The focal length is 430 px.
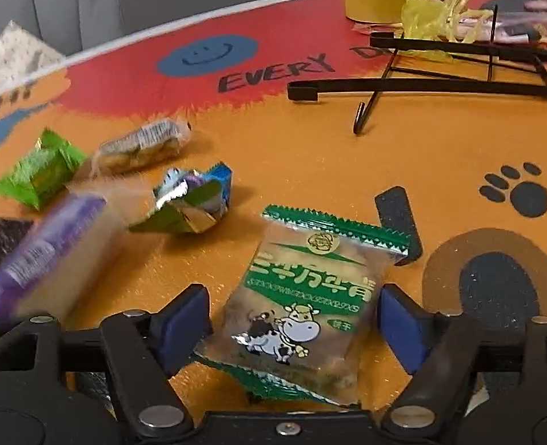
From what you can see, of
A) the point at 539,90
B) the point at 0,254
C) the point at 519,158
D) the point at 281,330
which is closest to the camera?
the point at 281,330

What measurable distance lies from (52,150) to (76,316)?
0.373ft

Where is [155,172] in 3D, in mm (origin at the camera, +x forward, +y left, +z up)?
(249, 71, 29)

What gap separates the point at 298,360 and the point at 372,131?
16.8 centimetres

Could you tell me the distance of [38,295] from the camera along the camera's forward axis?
15.6cm

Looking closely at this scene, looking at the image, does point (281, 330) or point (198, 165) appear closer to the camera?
point (281, 330)

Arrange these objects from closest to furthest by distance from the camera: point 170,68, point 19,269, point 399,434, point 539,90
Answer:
point 399,434 < point 19,269 < point 539,90 < point 170,68

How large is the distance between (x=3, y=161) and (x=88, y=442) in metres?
0.316

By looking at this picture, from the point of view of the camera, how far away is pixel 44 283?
0.523 ft

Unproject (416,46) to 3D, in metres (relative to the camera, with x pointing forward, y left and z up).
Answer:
(0.308, -0.114, 0.140)

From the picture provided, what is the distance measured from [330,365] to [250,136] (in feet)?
0.569

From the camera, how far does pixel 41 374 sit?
6.7 centimetres

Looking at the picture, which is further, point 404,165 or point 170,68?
point 170,68

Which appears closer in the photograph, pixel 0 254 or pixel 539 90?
pixel 0 254

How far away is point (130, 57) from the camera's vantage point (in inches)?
15.70

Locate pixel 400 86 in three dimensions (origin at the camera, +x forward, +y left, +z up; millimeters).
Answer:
(273, -86, 92)

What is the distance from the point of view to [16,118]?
0.344m

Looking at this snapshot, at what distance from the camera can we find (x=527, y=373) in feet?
0.213

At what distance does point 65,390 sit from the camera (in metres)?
0.061

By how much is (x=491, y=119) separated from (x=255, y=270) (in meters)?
0.196

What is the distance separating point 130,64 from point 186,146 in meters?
0.179

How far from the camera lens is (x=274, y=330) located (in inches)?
5.05

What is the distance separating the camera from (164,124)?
0.811ft
